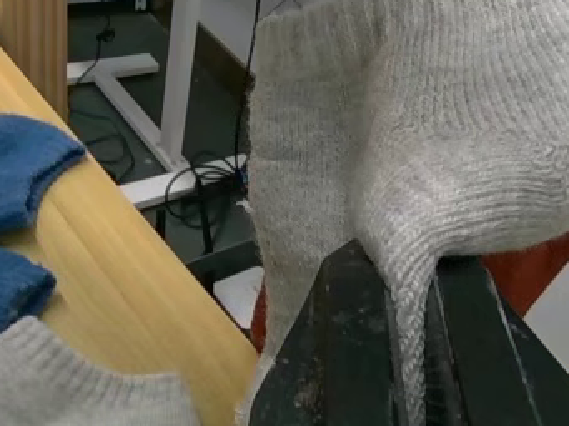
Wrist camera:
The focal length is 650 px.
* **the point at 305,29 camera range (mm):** 112
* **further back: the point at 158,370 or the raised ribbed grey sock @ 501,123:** point at 158,370
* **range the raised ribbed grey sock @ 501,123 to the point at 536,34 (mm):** 15
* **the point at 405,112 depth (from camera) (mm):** 92
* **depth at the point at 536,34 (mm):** 87
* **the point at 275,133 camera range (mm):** 122
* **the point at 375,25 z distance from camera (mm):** 104
